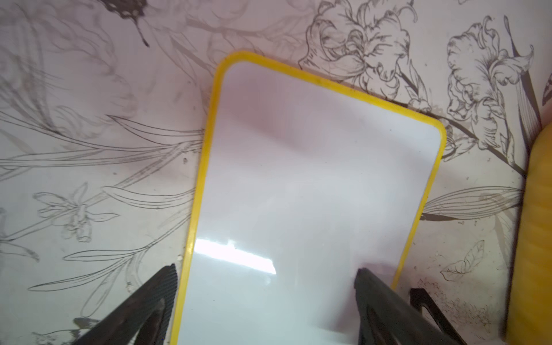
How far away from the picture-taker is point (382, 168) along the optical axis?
17.5cm

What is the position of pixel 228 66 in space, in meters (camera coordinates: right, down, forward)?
(-0.026, -0.064, 0.129)

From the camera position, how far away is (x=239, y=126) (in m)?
0.139

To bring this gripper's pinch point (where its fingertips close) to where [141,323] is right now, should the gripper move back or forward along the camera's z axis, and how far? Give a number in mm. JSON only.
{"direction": "back", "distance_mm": 25}

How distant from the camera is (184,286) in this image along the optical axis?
154mm

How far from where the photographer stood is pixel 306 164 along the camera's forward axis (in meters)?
0.157

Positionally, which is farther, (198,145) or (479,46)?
(479,46)

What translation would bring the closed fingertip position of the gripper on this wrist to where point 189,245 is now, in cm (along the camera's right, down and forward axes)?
(-5.9, 0.4, 5.2)

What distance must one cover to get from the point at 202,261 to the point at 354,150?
0.151 m

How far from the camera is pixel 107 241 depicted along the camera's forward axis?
0.441ft

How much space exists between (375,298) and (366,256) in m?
0.130

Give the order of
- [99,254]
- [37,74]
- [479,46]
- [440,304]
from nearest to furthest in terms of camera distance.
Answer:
[37,74] → [99,254] → [479,46] → [440,304]

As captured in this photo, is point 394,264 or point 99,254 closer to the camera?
point 99,254

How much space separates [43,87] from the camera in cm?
11.0

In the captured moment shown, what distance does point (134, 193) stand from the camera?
13.2cm

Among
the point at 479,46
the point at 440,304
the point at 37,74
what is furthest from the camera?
the point at 440,304

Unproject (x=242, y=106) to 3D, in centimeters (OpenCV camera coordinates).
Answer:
(-1.7, -4.1, 13.7)

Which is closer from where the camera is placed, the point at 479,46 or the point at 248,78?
the point at 248,78

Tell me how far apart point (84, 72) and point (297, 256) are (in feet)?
0.635

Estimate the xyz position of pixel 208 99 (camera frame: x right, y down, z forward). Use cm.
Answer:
(-3.9, -4.4, 13.1)

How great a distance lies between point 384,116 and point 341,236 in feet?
0.347

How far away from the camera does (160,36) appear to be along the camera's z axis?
0.118 meters

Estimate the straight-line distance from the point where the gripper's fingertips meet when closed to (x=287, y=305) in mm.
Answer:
113

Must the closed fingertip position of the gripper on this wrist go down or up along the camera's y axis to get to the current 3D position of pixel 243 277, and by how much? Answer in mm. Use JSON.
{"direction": "down", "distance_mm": 36}

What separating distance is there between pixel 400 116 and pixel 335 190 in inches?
3.20

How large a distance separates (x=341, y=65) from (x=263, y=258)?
6.21 inches

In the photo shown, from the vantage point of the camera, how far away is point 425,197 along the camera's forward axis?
194 mm
